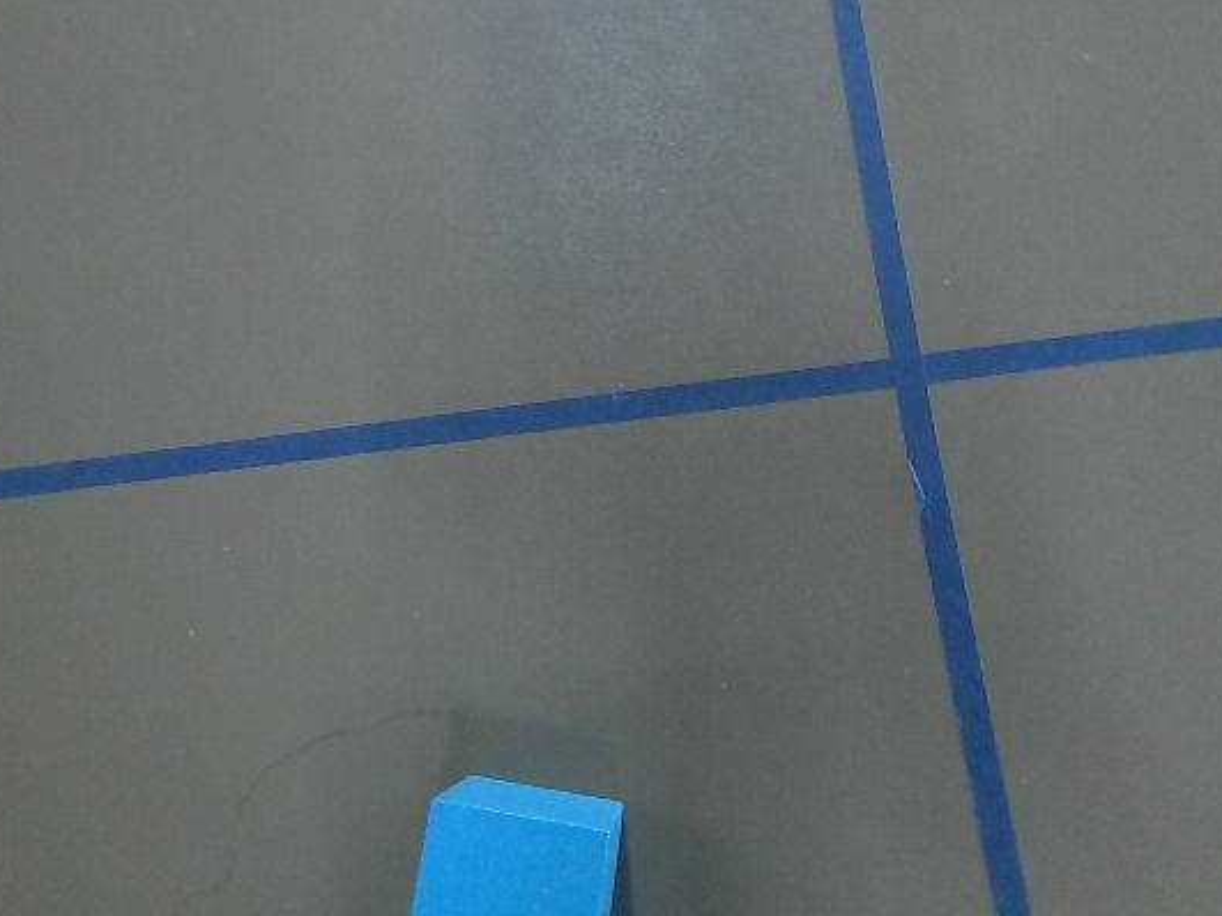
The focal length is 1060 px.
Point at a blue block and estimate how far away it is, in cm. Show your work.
Location: (521, 855)
Opposite edges: (422, 845), (622, 845)
Size in pixels = 622 − 422 = 200 px
Physical size ≈ 4.6 cm
Depth = focal length × physical size / size in pixels = 1060 × 4.6 / 200 = 24.4 cm
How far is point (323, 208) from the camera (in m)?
0.353
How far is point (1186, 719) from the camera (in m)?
0.295
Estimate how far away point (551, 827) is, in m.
0.243
